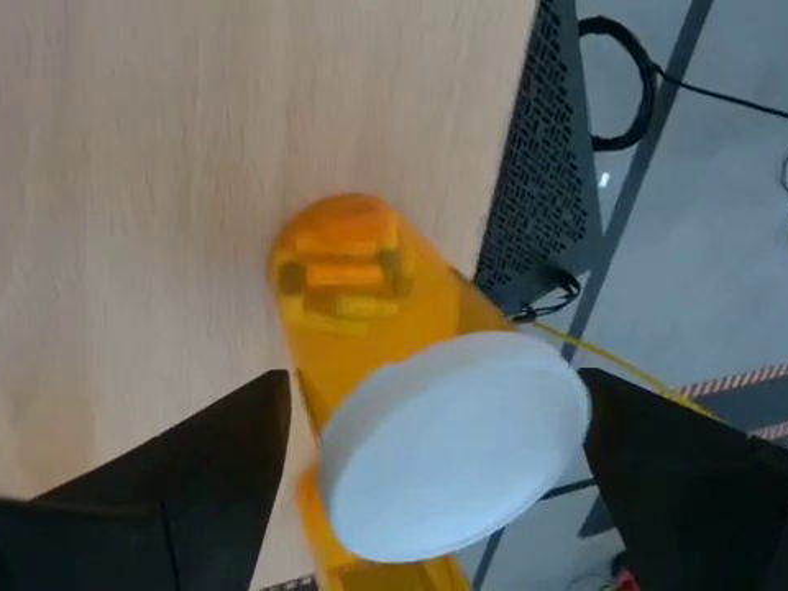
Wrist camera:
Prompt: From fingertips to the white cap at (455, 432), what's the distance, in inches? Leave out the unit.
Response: 1.3

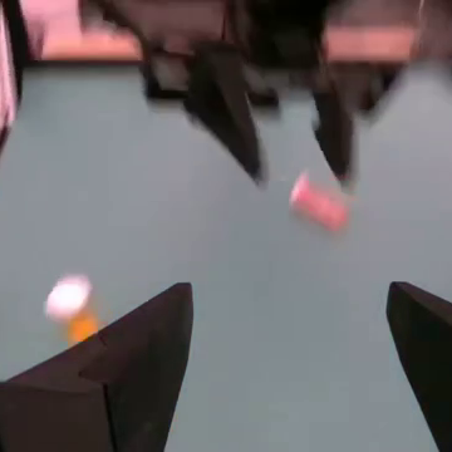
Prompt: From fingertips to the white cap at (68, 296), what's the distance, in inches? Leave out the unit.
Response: 8.7

